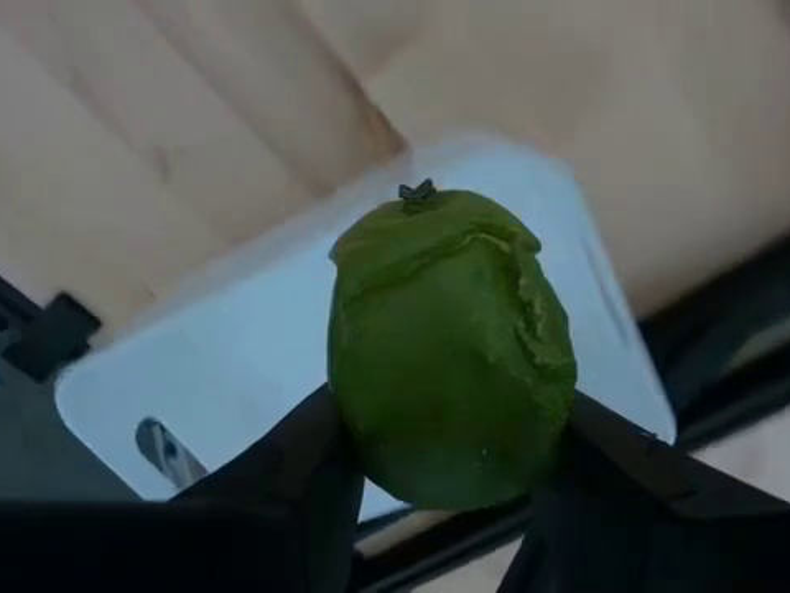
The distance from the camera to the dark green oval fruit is 0.08 m.
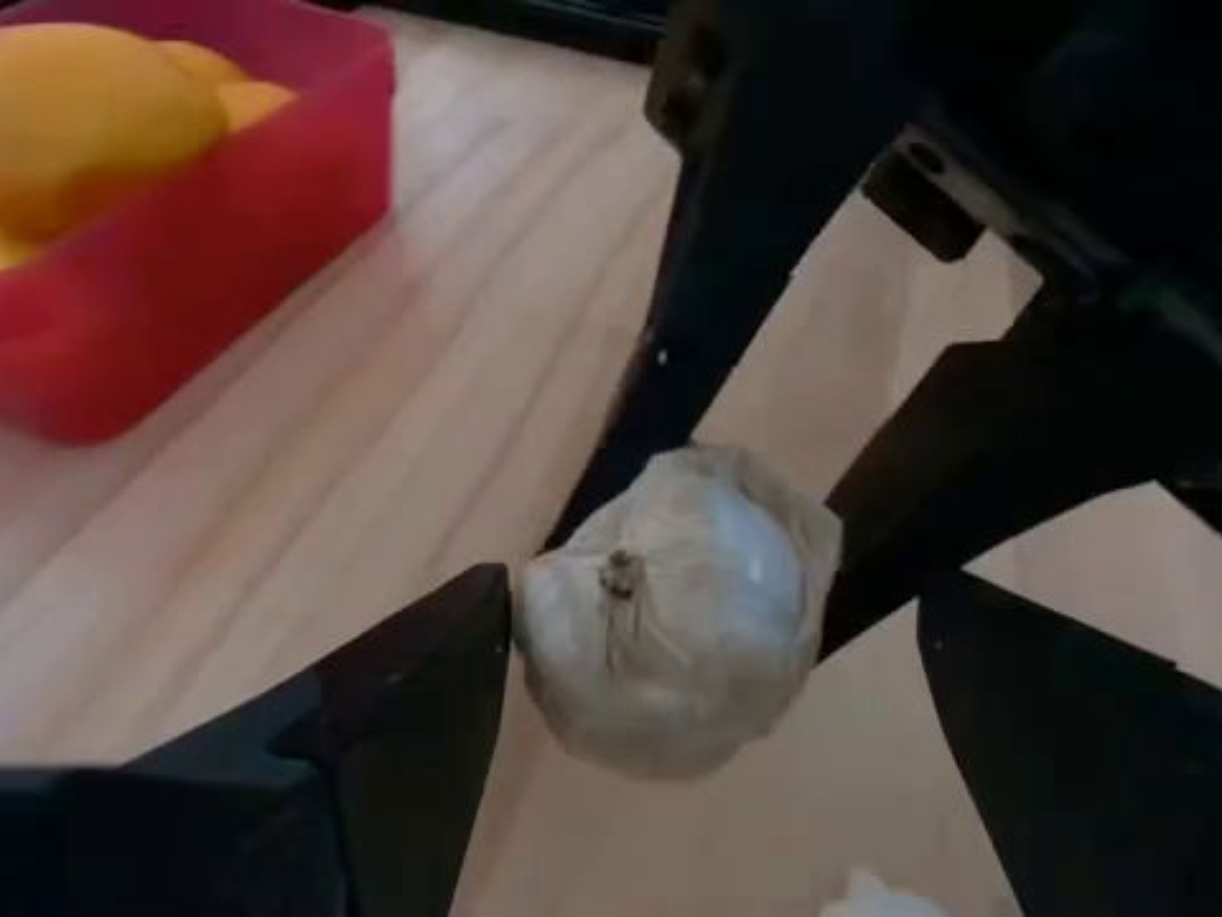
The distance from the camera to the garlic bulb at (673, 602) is 0.10 m.
